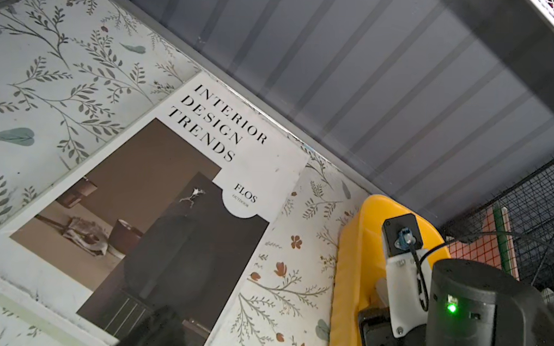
What's the camera's distance to pixel (123, 242)? Report lengths in cm.
Answer:
About 33.7cm
What's the camera depth reading for pixel (517, 315)? Report lengths in cm.
Answer:
About 20.6cm
Determine whether pixel (254, 20) or pixel (376, 6) is closer to the camera.
Answer:
Pixel (376, 6)
